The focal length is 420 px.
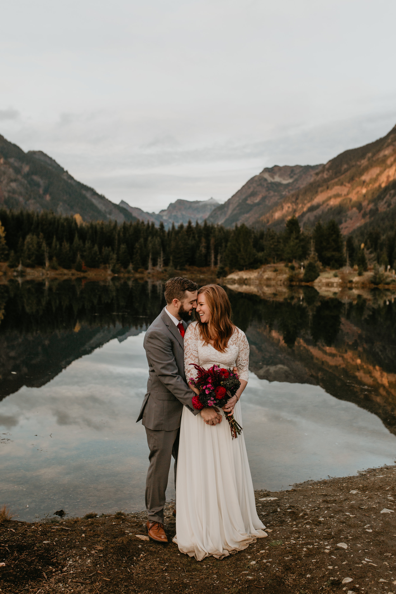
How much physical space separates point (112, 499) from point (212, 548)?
269 cm

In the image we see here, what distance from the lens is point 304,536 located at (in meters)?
5.39

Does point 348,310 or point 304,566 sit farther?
point 348,310

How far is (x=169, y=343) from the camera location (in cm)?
539

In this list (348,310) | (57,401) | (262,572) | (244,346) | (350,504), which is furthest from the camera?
(348,310)

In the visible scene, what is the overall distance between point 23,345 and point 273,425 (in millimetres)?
13885

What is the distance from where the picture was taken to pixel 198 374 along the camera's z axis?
17.1ft

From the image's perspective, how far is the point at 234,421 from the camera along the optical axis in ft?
17.2

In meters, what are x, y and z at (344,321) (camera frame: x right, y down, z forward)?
(11.23, 1.91, 31.91)

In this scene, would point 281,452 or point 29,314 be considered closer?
point 281,452

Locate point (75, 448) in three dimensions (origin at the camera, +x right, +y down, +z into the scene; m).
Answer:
(-2.71, 3.36, 9.23)

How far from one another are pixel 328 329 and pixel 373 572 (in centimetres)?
2465

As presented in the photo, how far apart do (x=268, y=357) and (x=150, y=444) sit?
14.5 metres

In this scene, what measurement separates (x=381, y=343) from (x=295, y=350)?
20.5 ft

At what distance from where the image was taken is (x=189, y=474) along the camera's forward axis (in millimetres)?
5207

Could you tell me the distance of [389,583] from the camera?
13.7 feet

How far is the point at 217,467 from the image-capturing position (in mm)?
5152

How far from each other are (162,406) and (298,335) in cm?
2094

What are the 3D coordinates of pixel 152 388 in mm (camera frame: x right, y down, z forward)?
(-601, 1223, 5531)

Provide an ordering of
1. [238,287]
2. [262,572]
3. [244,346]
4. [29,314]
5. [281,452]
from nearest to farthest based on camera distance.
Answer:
1. [262,572]
2. [244,346]
3. [281,452]
4. [29,314]
5. [238,287]

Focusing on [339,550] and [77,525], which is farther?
[77,525]

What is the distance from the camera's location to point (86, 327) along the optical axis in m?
26.2

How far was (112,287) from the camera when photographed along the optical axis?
6844 cm
